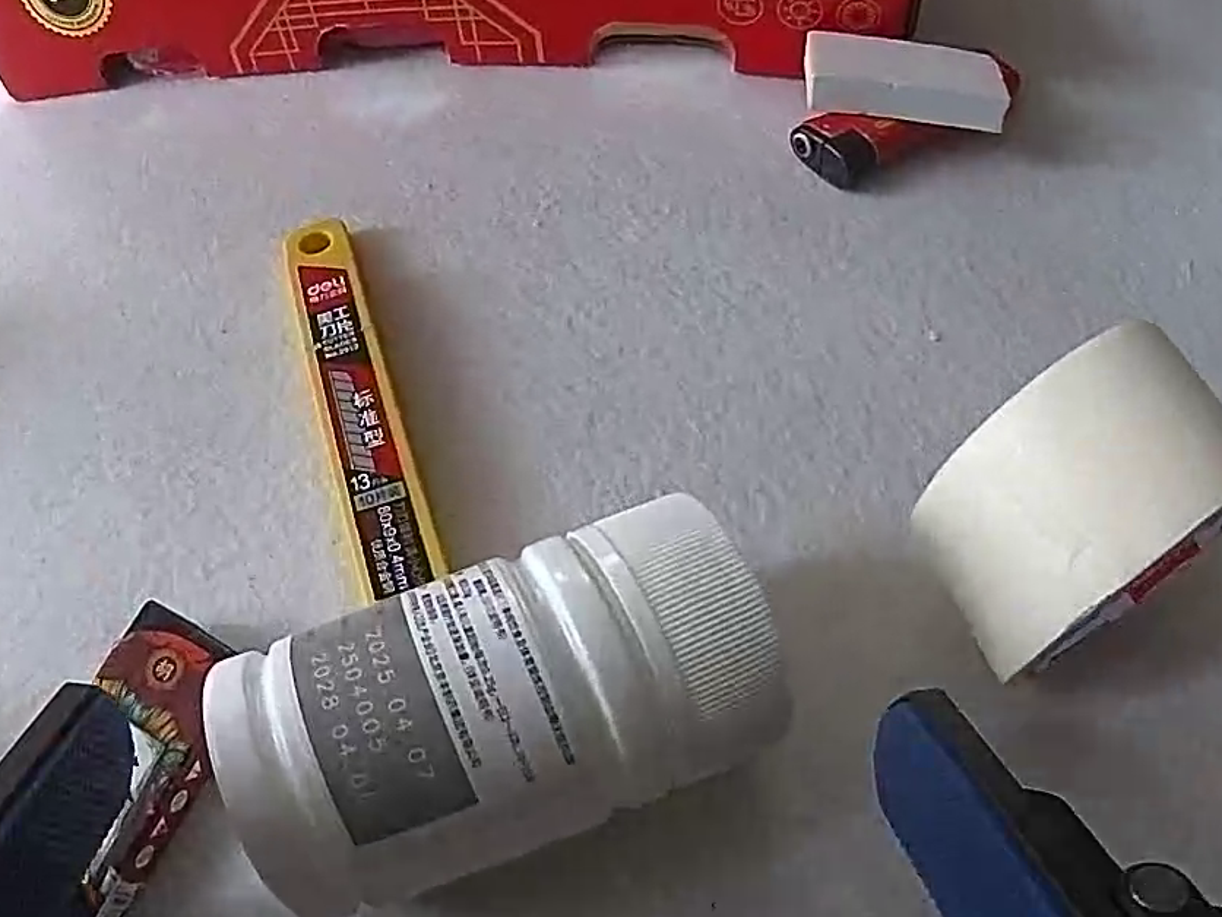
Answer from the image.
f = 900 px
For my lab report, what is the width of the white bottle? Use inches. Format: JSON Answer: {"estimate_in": 1.4}
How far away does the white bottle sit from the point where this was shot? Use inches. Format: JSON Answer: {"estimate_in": 3.9}
